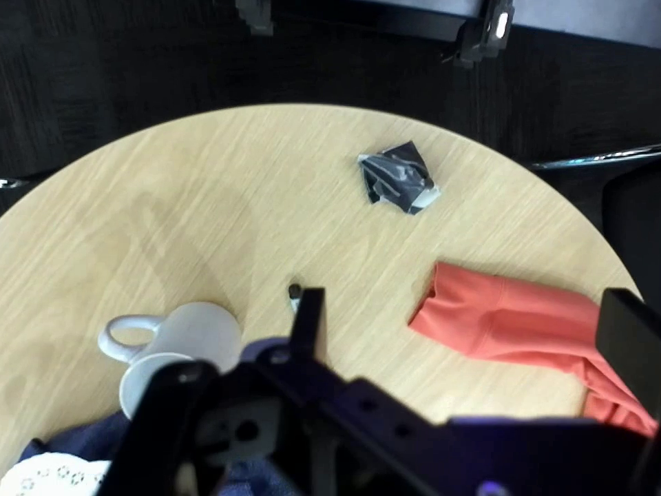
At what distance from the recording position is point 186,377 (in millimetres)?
107

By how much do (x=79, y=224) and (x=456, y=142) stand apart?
15.52 inches

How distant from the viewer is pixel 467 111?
1299mm

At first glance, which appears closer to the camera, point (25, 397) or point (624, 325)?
point (624, 325)

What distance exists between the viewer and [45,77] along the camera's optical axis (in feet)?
4.112

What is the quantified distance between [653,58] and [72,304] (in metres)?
1.448

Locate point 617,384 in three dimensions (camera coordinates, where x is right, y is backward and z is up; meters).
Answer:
(0.337, -0.573, -0.160)

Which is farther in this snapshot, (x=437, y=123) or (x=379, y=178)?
(x=437, y=123)

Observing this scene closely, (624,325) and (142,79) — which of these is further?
(142,79)

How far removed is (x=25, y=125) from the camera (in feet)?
4.209

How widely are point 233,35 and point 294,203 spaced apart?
862mm

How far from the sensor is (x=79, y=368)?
0.586 m

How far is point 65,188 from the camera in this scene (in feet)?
1.715

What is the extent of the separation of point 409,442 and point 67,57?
1406 millimetres

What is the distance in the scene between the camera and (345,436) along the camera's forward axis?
0.086 meters

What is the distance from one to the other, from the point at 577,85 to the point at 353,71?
0.591 metres

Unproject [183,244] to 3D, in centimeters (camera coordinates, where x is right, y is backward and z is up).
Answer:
(-15.4, -54.4, 0.4)

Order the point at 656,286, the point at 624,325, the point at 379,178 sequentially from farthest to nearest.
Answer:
the point at 656,286 → the point at 379,178 → the point at 624,325

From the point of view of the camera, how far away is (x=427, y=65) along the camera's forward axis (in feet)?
4.142

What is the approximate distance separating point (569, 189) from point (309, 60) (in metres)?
0.773

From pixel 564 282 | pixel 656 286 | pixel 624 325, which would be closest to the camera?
pixel 624 325

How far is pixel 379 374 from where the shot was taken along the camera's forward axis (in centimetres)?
60.0

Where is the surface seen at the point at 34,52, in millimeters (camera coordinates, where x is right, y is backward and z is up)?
(-689, -1238, 459)
